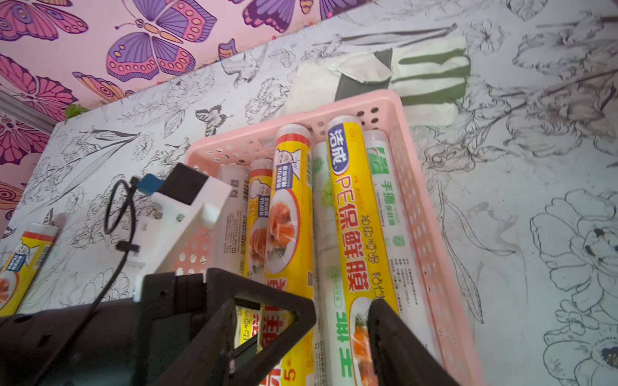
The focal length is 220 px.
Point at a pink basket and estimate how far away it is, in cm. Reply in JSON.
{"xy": [248, 143], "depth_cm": 27.2}
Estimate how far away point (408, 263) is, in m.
0.190
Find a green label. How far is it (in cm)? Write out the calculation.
Pixel: (376, 156)
Edge pixels: (374, 147), (380, 173)
Size in pixels = √((380 − 374)² + (173 − 147)²) = 27 px
Physical size ≈ 2.9 cm
Depth = focal length × physical size / size in pixels = 220 × 2.9 / 27 = 23.6 cm
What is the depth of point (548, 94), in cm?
25.1
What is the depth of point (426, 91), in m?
0.285
